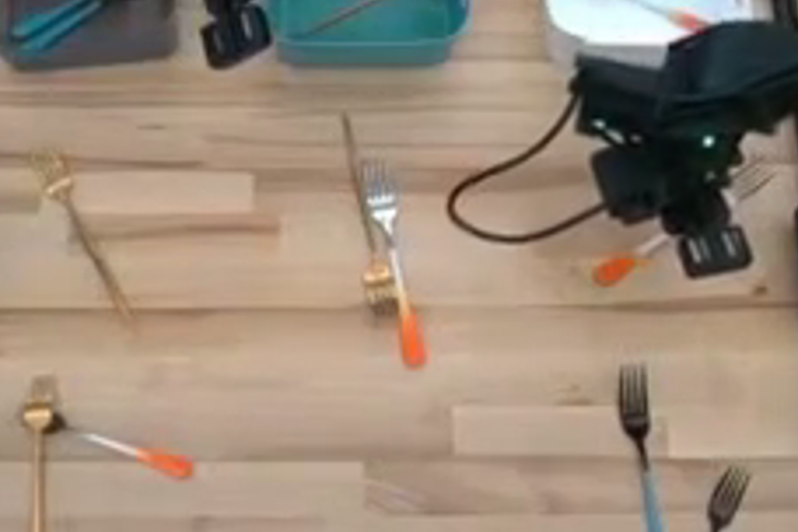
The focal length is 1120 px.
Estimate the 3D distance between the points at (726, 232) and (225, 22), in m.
0.45
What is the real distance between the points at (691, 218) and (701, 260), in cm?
4.6
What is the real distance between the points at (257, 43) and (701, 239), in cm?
40.1
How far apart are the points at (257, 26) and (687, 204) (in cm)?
40.2
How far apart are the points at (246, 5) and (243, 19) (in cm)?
1.2
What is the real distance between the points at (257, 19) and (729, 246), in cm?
42.9
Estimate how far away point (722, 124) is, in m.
0.80
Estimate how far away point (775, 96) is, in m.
0.78
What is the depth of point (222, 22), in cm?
84.2
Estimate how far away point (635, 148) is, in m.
0.94
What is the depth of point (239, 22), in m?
0.83
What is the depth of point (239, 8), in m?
0.83
